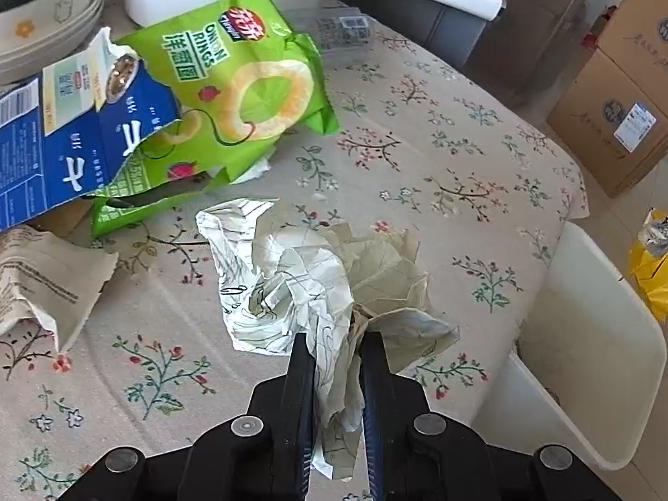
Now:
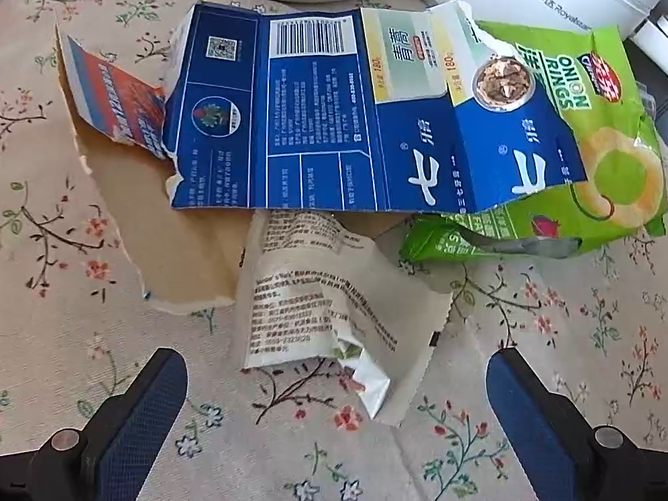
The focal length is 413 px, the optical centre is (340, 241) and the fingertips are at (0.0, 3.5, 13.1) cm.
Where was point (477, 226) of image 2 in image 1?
[113, 192]
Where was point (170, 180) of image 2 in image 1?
out of view
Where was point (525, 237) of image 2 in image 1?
[158, 185]
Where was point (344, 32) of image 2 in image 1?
[32, 93]
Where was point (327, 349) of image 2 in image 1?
[23, 312]
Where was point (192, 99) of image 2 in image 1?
out of view
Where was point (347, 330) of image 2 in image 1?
[19, 292]
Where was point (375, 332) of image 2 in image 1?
[50, 292]
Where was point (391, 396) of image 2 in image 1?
[71, 335]
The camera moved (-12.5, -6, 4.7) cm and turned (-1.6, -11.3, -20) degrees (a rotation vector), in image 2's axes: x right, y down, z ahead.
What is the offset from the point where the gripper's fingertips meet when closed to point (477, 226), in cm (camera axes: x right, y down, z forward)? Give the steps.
Same point in image 1: (113, 192)
Lens distortion: too large to triangulate
Depth by eye ≈ 17.3 cm
Right of the camera ≈ 6.0 cm
Down from the camera ≈ -0.6 cm
Offset = (right, down, depth) − fingertips = (6.0, -0.6, 17.3) − (0.0, 3.5, 13.1) = (6.0, -4.1, 4.2) cm
Between the fingers? no
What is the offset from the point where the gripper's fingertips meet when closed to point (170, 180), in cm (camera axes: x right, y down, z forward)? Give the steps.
Same point in image 1: out of view, so can't triangulate
Depth by eye ≈ 15.6 cm
Right of the camera ≈ -6.9 cm
Down from the camera ≈ -2.4 cm
Offset = (right, down, depth) − fingertips = (-6.9, -2.4, 15.6) − (0.0, 3.5, 13.1) = (-6.9, -5.9, 2.5) cm
Between the fingers? no
